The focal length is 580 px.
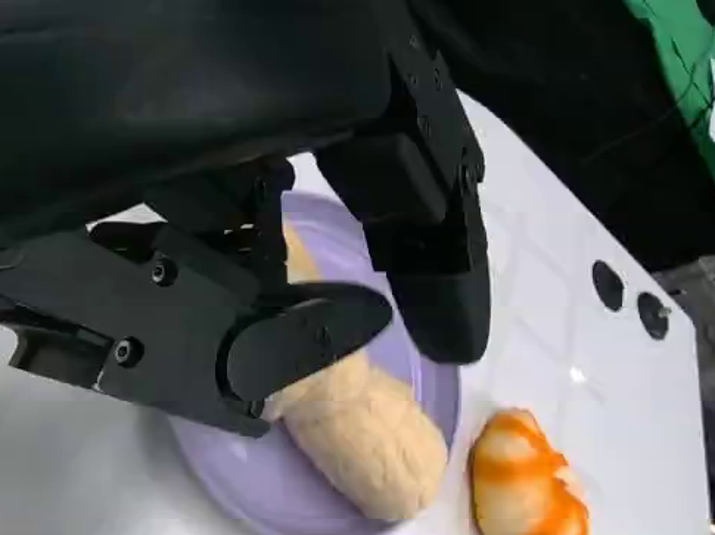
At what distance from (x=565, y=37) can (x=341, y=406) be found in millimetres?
718

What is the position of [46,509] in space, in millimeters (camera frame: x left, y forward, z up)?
(127, 246, -100)

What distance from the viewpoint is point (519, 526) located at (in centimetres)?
36.4

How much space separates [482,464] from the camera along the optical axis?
388 millimetres

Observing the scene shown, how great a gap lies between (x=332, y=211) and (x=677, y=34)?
0.74m

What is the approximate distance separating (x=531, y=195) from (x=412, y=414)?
0.35 m

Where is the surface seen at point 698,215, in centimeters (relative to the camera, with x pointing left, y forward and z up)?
(-55.0, 89.7, 8.4)

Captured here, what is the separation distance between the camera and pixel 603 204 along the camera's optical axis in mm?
940

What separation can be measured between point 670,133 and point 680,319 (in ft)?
0.99

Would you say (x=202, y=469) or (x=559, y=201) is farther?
(x=559, y=201)

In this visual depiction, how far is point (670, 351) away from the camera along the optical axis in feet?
2.14

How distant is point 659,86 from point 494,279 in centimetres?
51.2

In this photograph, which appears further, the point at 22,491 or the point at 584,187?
the point at 584,187

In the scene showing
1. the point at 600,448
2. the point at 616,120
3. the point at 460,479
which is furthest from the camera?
the point at 616,120

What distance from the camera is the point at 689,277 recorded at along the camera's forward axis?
0.97 meters

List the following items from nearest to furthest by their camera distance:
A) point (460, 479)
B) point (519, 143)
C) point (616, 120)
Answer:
point (460, 479)
point (519, 143)
point (616, 120)

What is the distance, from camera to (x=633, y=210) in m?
0.93

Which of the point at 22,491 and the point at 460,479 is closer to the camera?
the point at 22,491

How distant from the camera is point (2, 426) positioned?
0.25 m

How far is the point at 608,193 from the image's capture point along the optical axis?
925 mm

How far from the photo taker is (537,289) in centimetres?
52.9

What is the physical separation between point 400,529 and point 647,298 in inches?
18.33

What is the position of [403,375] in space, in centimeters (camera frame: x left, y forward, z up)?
(-3.0, 37.7, -7.0)
